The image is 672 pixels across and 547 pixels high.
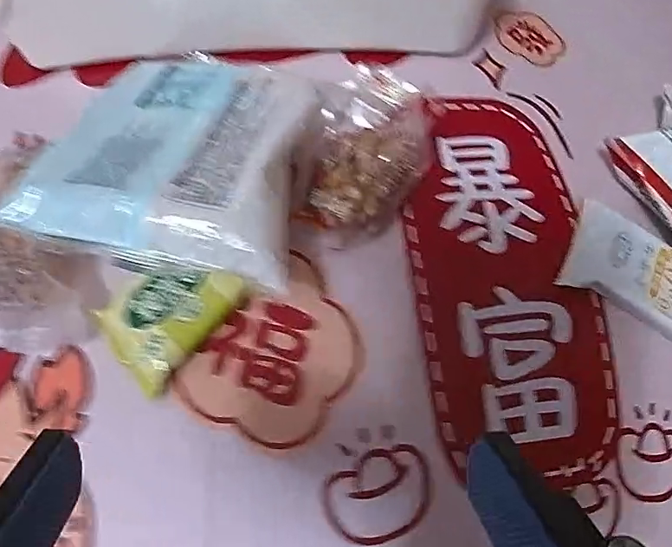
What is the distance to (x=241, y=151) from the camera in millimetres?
218

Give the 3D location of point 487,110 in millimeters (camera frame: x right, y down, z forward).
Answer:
(88, -93, 289)

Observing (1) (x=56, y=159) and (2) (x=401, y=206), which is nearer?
(1) (x=56, y=159)

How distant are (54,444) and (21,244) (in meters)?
0.15

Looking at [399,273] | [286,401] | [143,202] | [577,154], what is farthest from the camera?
[577,154]

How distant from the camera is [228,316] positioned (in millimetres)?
230

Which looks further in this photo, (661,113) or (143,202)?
(661,113)

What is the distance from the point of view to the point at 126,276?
8.73 inches

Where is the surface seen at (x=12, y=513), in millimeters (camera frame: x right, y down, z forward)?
(-53, 40, 71)

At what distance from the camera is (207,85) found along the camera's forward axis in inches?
10.02

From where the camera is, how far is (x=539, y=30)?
1.064 feet

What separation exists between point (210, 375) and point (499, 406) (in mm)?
126

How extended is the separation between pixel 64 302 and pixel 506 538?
0.20m

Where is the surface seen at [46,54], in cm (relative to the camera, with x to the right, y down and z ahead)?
(-18.4, -14.6, 28.9)

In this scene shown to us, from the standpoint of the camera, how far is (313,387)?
0.22 meters

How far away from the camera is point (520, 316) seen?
23.6 cm

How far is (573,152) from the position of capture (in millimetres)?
278

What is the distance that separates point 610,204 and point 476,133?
0.08 metres

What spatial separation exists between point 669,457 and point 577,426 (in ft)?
0.18

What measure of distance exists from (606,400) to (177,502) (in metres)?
0.20

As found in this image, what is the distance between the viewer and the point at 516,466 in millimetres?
96

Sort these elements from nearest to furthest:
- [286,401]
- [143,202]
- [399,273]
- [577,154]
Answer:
1. [143,202]
2. [286,401]
3. [399,273]
4. [577,154]

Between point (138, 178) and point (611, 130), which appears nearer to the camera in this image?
point (138, 178)
